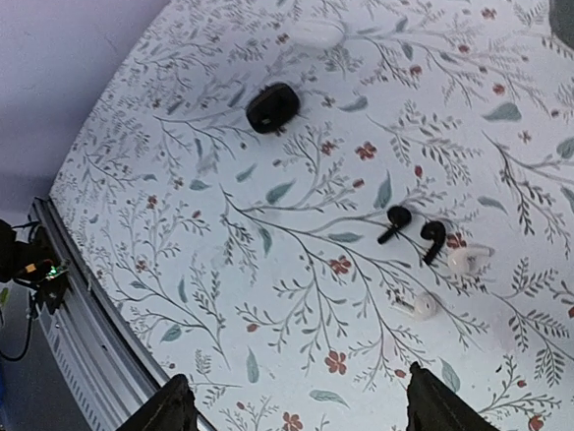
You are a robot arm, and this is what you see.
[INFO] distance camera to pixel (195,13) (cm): 50.0
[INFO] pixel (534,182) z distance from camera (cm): 19.7
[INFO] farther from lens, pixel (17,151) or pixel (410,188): pixel (17,151)
